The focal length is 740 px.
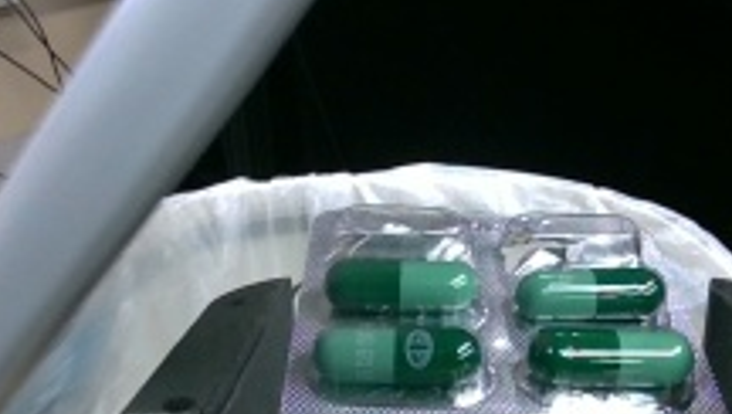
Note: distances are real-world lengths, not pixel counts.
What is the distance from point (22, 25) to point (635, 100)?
4.281 ft

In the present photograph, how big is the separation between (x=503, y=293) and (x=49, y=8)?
1.684 meters

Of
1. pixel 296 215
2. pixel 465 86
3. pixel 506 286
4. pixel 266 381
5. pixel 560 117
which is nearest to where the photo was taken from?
pixel 266 381

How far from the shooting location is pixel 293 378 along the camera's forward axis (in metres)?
0.095

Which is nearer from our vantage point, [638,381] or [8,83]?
[638,381]

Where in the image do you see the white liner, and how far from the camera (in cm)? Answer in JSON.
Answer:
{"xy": [235, 252], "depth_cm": 26.7}

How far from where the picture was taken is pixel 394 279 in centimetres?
10.1

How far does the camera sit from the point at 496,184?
0.906 ft

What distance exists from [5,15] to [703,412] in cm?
170.3

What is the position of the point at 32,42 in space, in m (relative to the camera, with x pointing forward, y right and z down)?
(1.617, -0.677, -0.331)

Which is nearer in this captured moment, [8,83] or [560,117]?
[560,117]

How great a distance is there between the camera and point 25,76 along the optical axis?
5.390 ft

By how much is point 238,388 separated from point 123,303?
0.155 metres

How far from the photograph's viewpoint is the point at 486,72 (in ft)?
2.909

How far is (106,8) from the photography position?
5.503 ft

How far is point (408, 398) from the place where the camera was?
9.1 centimetres

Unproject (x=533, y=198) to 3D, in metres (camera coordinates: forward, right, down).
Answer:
(0.271, 0.063, -0.003)

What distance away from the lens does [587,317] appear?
100 mm

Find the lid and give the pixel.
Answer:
(96, 157)
